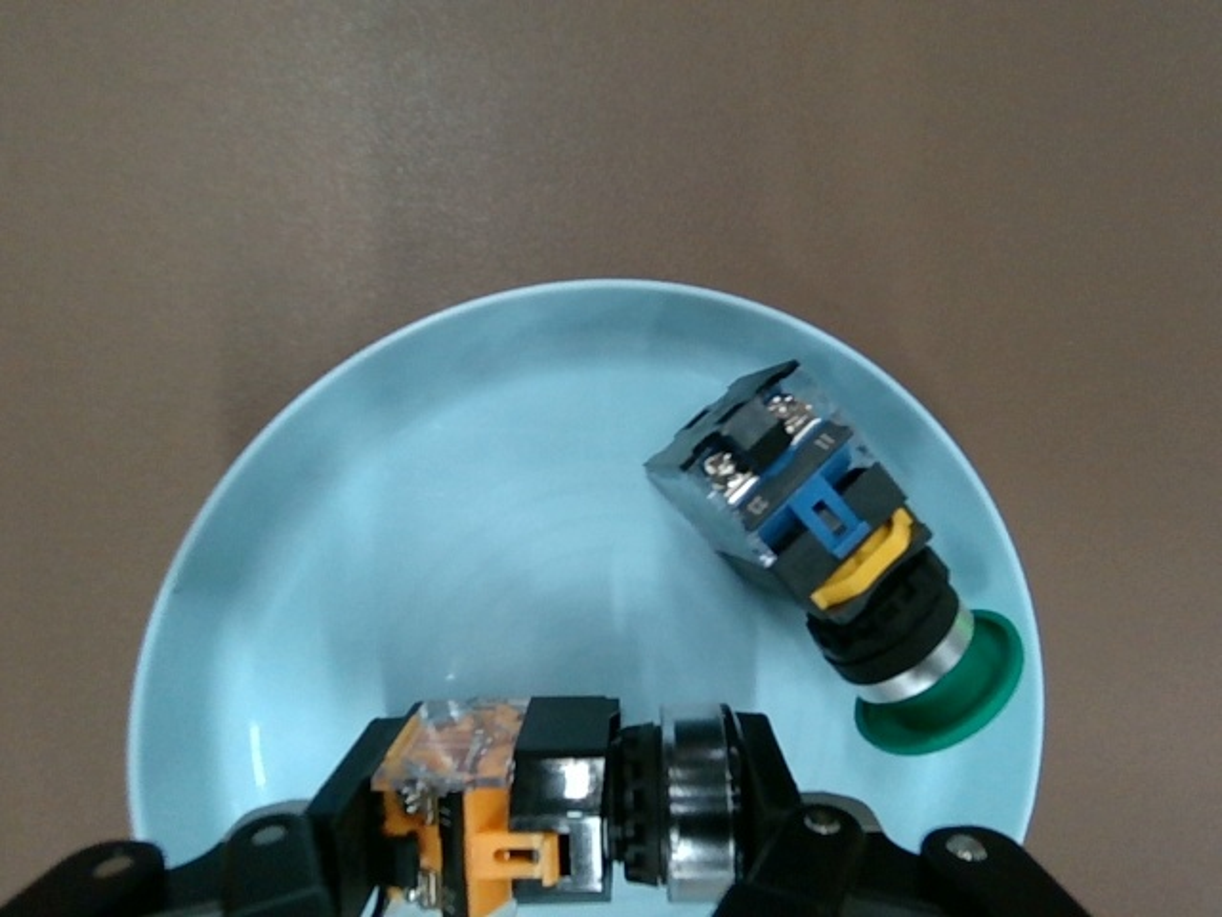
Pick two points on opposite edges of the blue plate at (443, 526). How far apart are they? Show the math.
Physical span ≈ 16.7 cm
Edges: (168, 576), (1016, 558)
Span in pixels = √((1016 − 168)² + (576 − 558)²) = 848 px
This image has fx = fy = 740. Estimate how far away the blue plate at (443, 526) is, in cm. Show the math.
Depth = focal length × physical span ÷ span in pixels = 740 × 16.7 ÷ 848 = 14.6 cm
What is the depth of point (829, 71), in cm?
16.7
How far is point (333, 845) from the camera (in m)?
0.12
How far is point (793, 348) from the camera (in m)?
0.15
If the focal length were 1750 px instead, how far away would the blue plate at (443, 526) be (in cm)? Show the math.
Depth = focal length × physical span ÷ span in pixels = 1750 × 16.7 ÷ 848 = 34.5 cm
